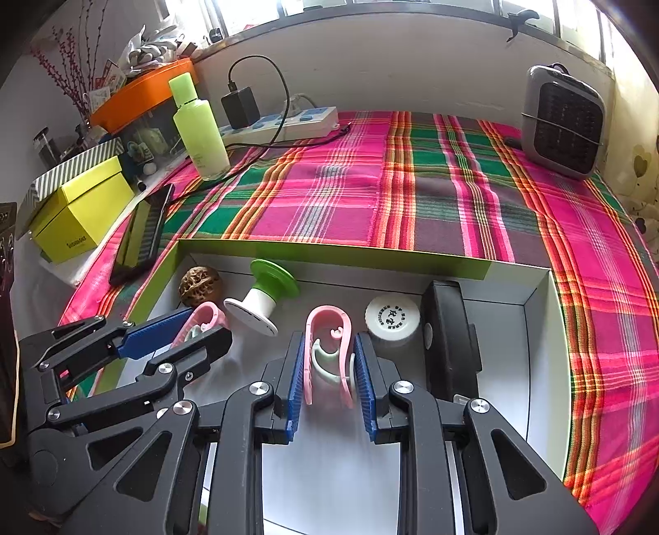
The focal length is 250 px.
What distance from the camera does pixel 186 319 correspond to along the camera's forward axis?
141mm

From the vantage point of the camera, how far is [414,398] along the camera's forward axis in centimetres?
7.2

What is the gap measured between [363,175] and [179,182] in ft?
0.963

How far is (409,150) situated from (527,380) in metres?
0.255

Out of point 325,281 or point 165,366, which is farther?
point 325,281

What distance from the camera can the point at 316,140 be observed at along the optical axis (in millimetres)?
307

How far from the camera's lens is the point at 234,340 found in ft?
0.476

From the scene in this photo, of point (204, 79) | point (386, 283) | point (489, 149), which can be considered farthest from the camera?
point (204, 79)

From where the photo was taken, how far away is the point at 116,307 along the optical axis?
0.189 m

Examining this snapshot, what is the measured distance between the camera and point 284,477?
0.306 ft

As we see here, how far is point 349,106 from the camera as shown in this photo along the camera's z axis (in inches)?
16.71

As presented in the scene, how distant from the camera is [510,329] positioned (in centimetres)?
11.4

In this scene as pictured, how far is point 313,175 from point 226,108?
242 mm

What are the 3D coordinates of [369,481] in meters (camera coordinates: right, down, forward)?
(0.019, 0.094, 0.087)

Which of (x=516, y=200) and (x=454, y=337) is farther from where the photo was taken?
(x=516, y=200)

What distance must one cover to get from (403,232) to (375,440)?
14.2 cm

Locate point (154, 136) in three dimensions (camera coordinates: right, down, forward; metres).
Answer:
(-0.359, -0.290, 0.375)

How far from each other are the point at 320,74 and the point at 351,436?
21.71 inches

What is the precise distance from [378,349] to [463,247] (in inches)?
3.76

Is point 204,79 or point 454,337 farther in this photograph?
point 204,79

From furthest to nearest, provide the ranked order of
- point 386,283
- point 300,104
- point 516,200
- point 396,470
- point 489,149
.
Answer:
point 300,104 > point 489,149 > point 516,200 > point 386,283 > point 396,470

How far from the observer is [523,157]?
0.223m

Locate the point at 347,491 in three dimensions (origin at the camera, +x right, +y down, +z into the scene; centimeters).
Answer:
(0.9, 9.9, 8.5)
